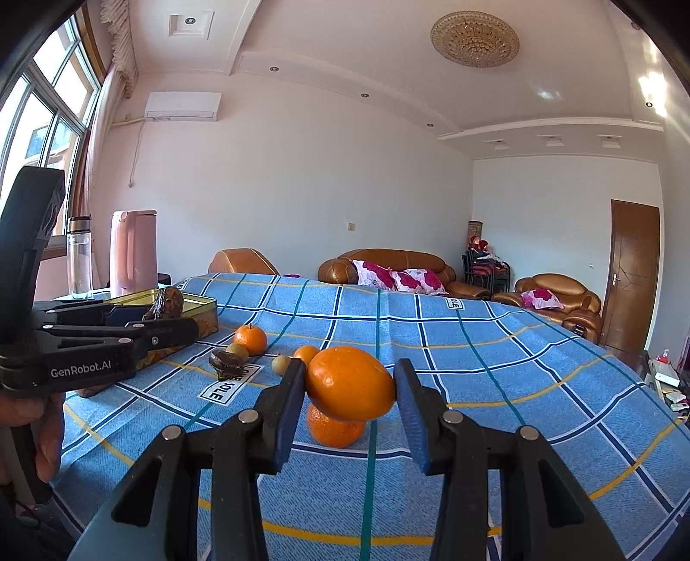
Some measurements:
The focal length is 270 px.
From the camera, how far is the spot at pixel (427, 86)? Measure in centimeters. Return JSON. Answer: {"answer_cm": 224}
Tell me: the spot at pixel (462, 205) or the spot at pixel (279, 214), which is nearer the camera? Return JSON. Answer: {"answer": "spot at pixel (279, 214)"}
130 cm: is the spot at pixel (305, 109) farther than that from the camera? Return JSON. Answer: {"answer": true}
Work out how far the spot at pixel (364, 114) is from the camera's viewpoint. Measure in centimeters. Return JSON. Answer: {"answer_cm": 281}
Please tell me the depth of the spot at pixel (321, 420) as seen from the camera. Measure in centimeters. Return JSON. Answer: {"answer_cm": 17}
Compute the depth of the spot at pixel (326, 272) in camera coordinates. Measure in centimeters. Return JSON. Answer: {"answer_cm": 281}
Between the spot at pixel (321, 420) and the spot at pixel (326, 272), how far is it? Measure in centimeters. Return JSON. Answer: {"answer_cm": 267}
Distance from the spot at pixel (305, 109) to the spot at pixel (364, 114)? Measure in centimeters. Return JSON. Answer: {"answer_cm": 82}
